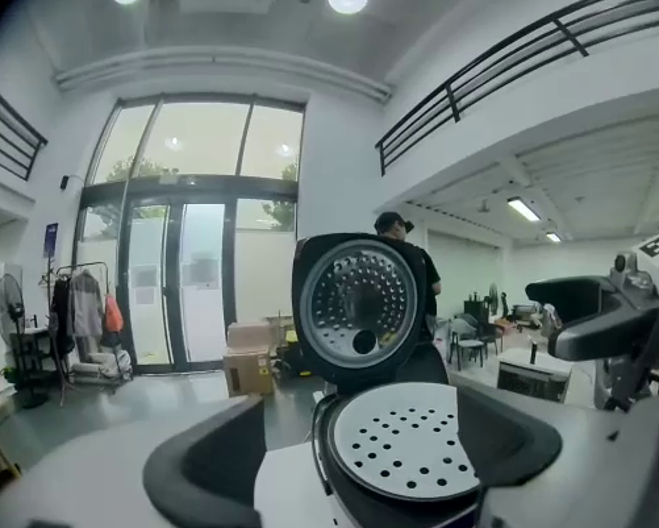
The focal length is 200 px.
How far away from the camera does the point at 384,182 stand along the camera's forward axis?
2931 millimetres

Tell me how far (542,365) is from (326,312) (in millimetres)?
1649

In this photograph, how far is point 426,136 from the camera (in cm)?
227.6

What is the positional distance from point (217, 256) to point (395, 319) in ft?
9.36

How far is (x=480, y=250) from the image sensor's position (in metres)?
4.18

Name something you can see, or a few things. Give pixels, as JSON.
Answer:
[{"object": "tray", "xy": [405, 445]}]

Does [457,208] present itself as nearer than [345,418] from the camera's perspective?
No

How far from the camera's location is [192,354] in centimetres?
237.9

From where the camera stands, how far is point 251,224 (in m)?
2.86

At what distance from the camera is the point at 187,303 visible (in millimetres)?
2452

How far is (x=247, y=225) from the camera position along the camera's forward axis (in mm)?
2839

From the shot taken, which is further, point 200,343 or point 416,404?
point 200,343

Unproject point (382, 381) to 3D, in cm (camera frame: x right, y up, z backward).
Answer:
(9.6, -22.2, -32.7)

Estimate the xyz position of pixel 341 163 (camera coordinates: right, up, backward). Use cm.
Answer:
(15.8, 163.9, -313.9)

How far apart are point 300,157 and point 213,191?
139.0 centimetres

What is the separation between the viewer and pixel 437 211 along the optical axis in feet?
11.78

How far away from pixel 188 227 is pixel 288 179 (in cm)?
159.1
